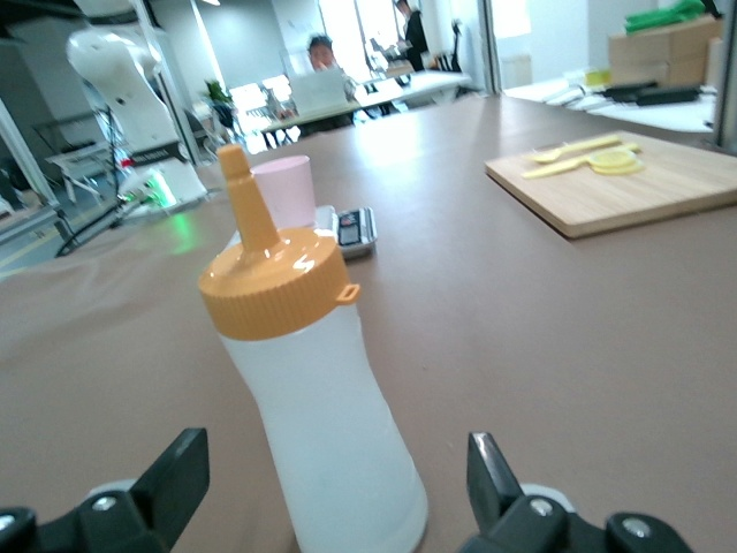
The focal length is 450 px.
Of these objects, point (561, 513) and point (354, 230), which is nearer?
point (561, 513)

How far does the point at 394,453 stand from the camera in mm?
200

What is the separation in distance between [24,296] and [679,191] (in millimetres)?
938

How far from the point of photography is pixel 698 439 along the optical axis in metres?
0.234

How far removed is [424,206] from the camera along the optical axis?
2.217ft

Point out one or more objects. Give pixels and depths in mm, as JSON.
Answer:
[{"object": "orange nozzle cap", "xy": [275, 277], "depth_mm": 140}]

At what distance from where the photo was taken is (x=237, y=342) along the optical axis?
15.3 centimetres

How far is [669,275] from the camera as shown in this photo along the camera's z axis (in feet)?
1.220

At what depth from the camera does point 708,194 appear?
0.459 metres

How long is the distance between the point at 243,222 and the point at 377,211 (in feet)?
1.865

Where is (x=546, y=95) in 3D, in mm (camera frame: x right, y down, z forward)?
(537, -562, 1358)

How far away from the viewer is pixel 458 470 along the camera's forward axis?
0.250m

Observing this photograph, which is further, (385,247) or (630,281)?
(385,247)

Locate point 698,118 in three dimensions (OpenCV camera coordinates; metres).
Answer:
(0.579, -0.284, 0.781)

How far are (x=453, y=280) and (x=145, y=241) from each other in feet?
2.181

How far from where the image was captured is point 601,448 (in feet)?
0.792

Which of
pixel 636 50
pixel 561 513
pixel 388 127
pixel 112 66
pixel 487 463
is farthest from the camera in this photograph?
pixel 388 127

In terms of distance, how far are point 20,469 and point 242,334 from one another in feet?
1.030
